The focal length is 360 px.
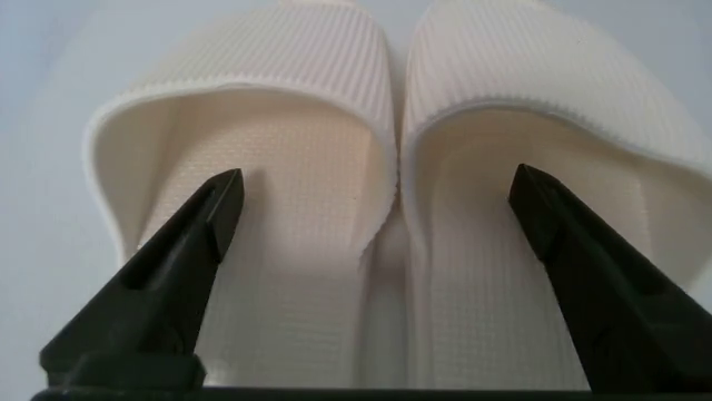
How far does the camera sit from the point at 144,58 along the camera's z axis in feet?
0.930
